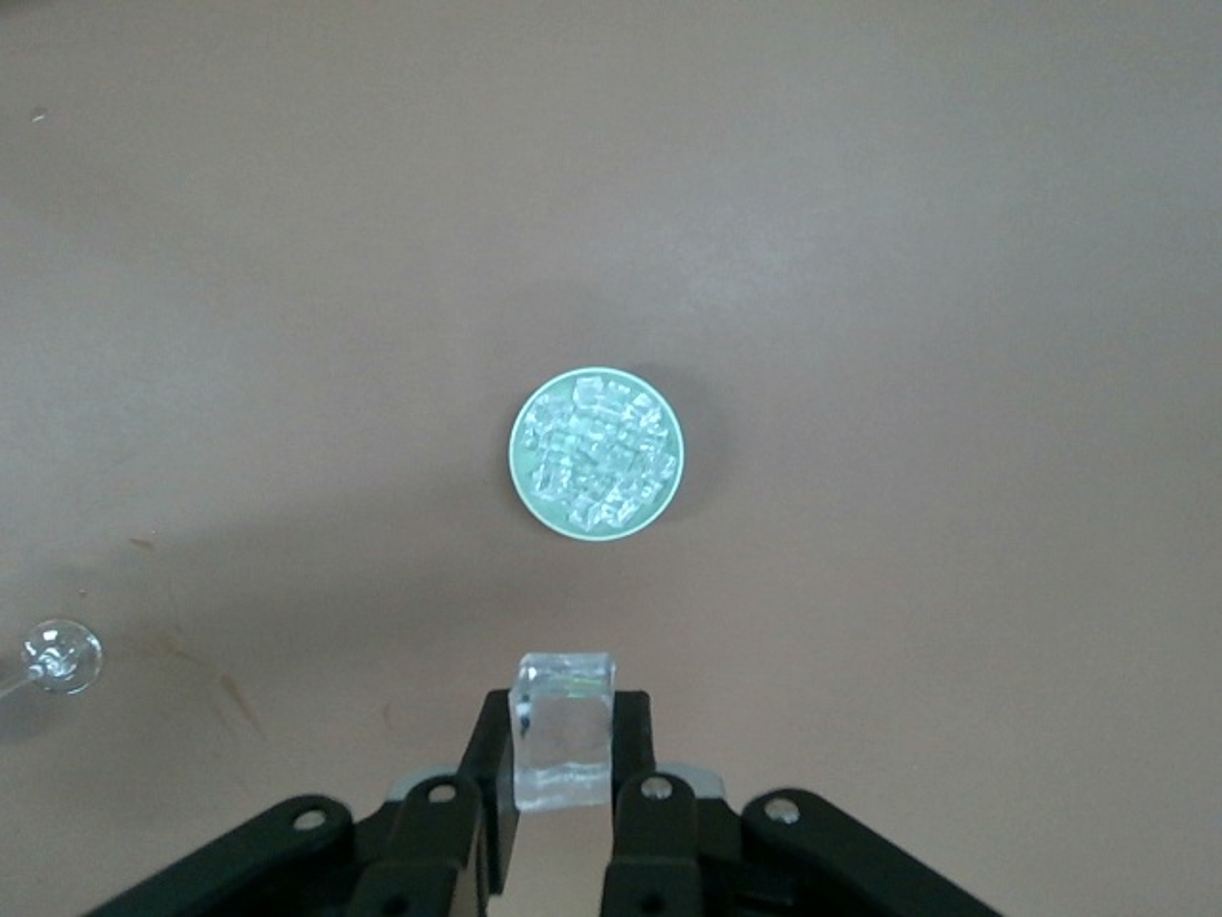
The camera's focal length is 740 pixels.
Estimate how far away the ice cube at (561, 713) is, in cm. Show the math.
Real size ≈ 3.2 cm
Endpoints: (561, 654), (561, 809)
Apparent size = 809 - 654 = 155 px
Distance from the camera = focal length × real size / apparent size = 740 × 3.2 / 155 = 15.3 cm
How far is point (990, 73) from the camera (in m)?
0.57
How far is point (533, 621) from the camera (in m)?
0.64
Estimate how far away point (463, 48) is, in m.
0.57
